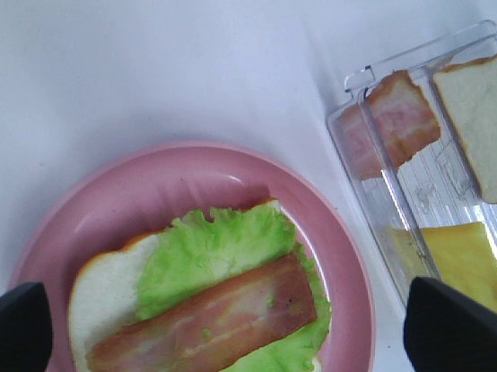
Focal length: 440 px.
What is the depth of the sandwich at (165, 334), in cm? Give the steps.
Actual size ~ 14.2 cm
Edge pixels: (77, 368), (319, 277)
Apparent size = sqrt((319 - 77)**2 + (368 - 277)**2) = 259 px
Distance from the camera = focal length * actual size / apparent size = 440 * 14.2 / 259 = 24.1 cm
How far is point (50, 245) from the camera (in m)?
0.232
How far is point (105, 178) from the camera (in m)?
0.236
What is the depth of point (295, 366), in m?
0.255
